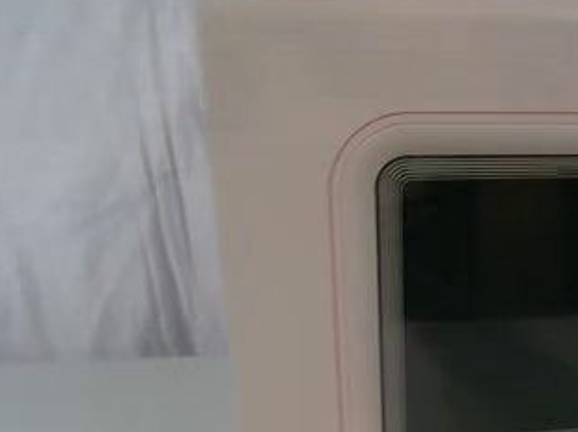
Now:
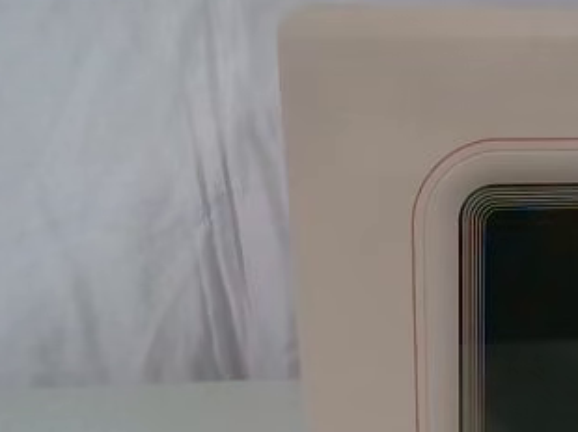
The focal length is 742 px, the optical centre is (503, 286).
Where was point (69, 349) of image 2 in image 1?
[14, 328]
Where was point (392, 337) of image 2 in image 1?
[314, 300]
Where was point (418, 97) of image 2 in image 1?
[332, 73]
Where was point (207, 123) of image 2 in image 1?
[151, 103]
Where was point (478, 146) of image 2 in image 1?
[390, 119]
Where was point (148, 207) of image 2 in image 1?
[92, 186]
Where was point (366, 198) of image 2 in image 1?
[285, 167]
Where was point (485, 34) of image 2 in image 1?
[394, 14]
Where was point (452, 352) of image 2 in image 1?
[371, 314]
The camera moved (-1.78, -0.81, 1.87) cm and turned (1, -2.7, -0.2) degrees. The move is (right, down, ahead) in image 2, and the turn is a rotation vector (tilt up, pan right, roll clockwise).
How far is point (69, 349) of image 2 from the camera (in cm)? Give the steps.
Match in image 1: (14, 328)
Lens distortion: too large to triangulate
Estimated depth ≈ 60.4 cm
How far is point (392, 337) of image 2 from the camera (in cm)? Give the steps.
Match in image 1: (314, 300)
Lens distortion: small
Without the rotation = (314, 300) rotated by (-1, 2.7, 0.2) degrees = (351, 312)
Shift in x = 351 − 392 = -41 px
Pixels from centre = 351 − 503 = -152 px
Depth = (focal length × move right − pixels from centre × move ahead) ÷ shift = (742 × (-1.78) − (-152) × 1.87) ÷ (-41) = (-1320.76 − (-284.24)) ÷ (-41) = -1036.52 ÷ (-41) = 25.3 cm
